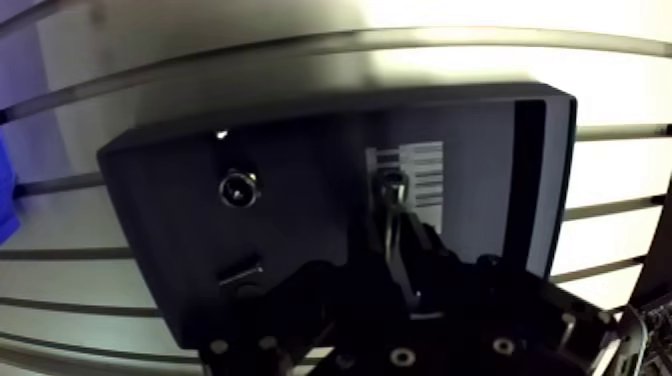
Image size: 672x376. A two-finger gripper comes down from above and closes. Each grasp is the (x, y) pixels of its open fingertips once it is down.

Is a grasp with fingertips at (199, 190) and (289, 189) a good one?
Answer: Yes

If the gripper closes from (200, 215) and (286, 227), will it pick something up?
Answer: No

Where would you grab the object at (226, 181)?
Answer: [[203, 164], [281, 201]]

